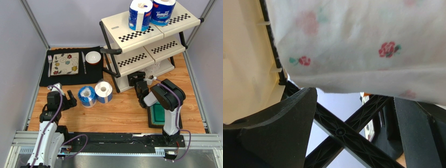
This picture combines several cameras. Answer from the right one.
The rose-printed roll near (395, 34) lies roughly 80 mm from the fingertips.
